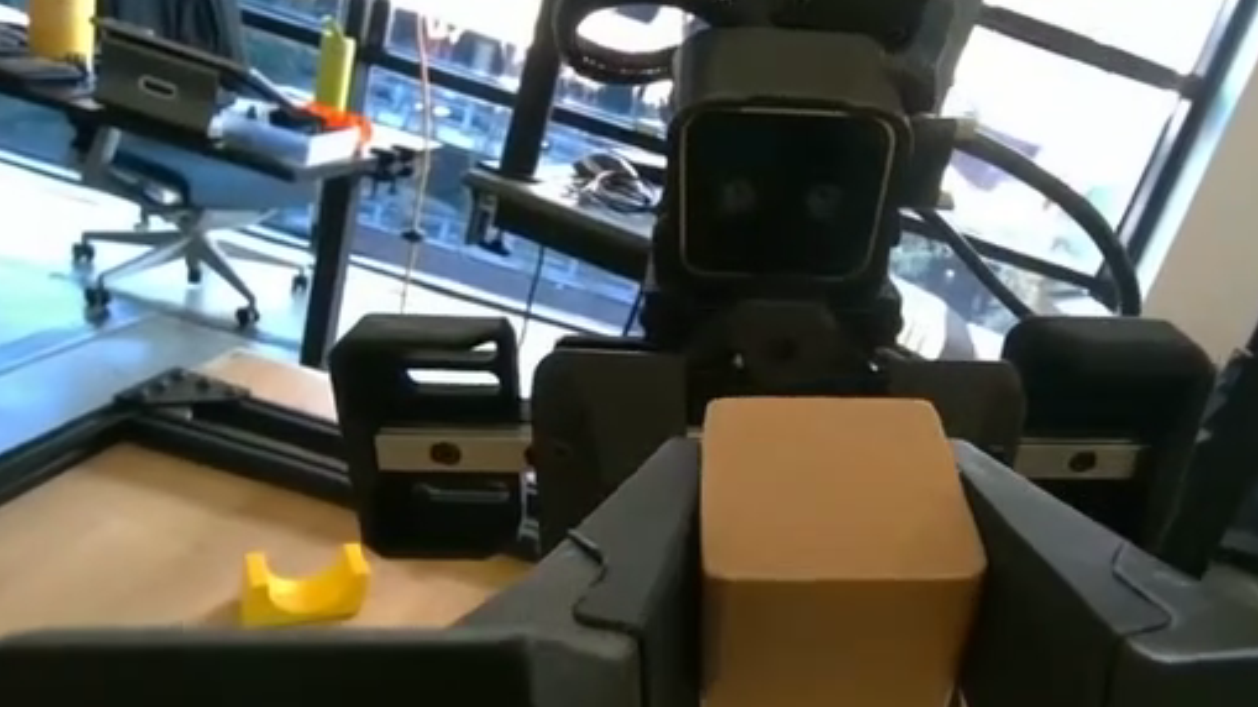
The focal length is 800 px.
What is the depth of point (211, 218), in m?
2.61
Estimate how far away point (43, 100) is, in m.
1.61
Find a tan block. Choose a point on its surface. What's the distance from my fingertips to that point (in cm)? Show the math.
Where the fingertips would meet: pixel (818, 480), depth ≈ 11.0 cm
Tan block: pixel (844, 552), depth ≈ 8.1 cm
Ahead = object depth − fingertip depth = 8.1 − 11.0 = -2.9 cm
Right of the fingertips ≈ 0.0 cm
Down from the fingertips ≈ 0.2 cm
Straight-line distance = √(ahead² + right² + down²) = √((-2.9)² + 0.0² + 0.2²) = 2.9 cm
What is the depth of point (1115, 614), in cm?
6.2
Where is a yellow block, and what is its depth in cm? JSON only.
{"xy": [322, 596], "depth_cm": 45.9}
